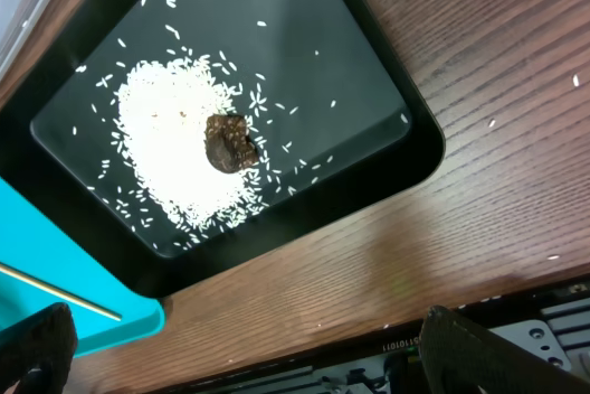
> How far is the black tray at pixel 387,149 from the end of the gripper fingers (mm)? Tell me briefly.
Around 183 mm to the black tray at pixel 387,149.
